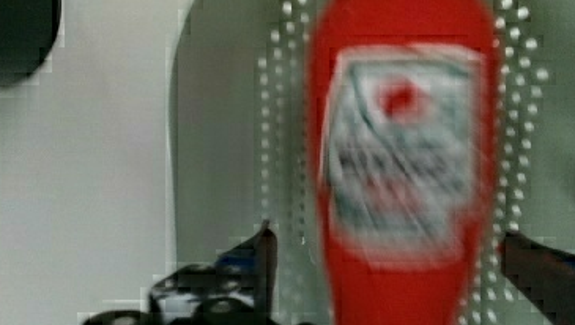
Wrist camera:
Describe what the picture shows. A blurry red bottle with a pale label sits over a grey-green surface with rows of small light dots, with dark gripper parts at the lower edges and a white surface on the left.
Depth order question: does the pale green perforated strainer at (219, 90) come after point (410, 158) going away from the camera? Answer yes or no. Yes.
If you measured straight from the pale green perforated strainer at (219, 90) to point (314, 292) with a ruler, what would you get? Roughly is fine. 10 cm.
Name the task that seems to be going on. Picking up or placing a red bottle
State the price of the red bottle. Can't tell from the photo
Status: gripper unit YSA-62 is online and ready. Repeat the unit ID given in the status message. YSA-62
